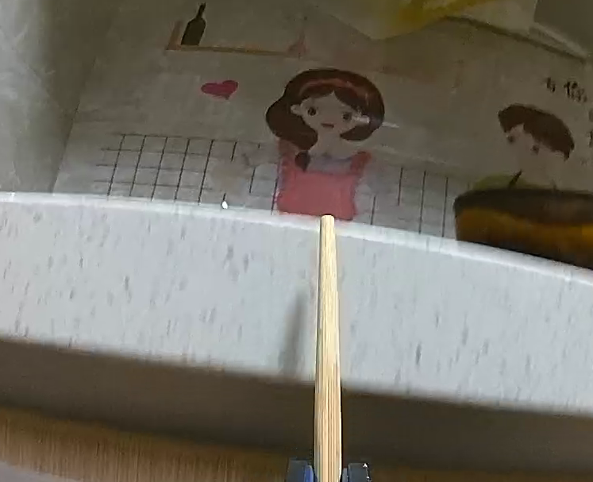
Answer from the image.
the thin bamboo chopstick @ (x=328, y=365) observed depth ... 0.123 meters
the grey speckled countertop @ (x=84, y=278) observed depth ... 0.157 meters
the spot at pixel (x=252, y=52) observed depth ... 0.869 meters
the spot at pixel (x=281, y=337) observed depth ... 0.154 meters
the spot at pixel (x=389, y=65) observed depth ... 0.872 meters
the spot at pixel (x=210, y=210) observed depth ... 0.166 meters
